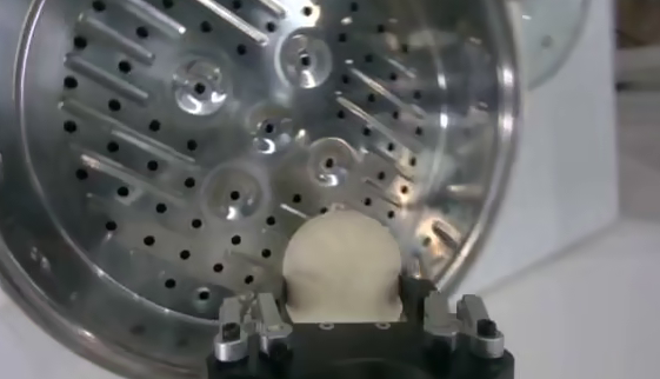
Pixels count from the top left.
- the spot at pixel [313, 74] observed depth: 27.3 centimetres
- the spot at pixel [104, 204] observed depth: 24.0 centimetres
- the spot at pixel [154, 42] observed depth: 23.2 centimetres
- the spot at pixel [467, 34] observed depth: 26.4 centimetres
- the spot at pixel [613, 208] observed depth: 64.4 centimetres
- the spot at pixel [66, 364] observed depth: 38.1 centimetres
